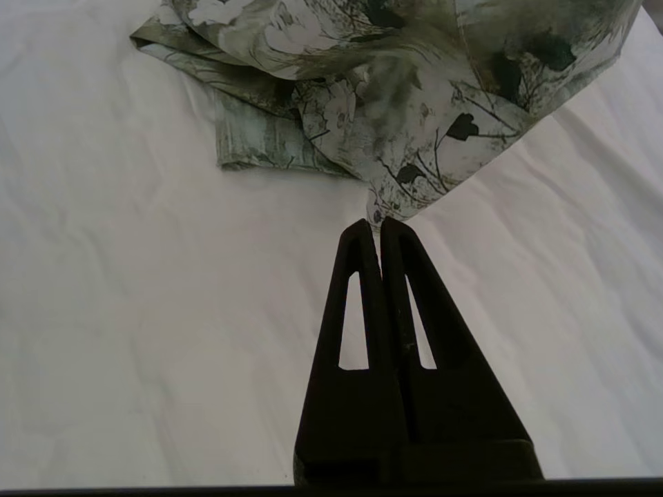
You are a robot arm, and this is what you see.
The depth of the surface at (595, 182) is 41cm.
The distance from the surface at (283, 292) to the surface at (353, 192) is 10cm.
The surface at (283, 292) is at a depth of 32cm.
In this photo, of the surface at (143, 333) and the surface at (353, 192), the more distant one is the surface at (353, 192).
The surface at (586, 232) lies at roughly 39cm from the camera.
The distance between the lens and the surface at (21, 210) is 30cm.
